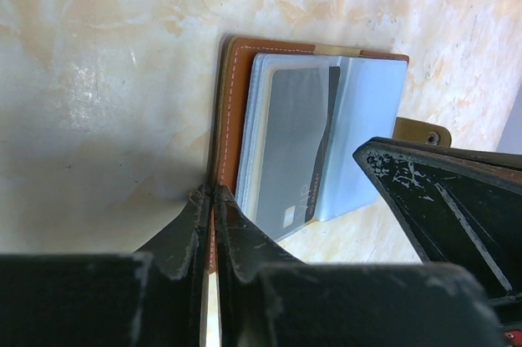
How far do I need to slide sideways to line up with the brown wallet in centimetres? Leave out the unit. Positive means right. 13.6
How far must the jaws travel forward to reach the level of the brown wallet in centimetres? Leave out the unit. 8.4
